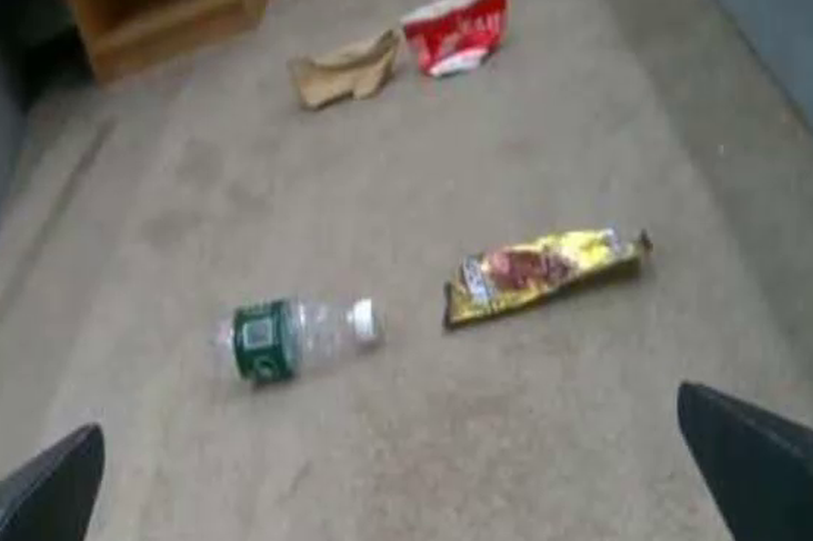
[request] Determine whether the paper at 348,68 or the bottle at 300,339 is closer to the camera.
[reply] bottle
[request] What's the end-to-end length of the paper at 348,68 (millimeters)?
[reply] 171
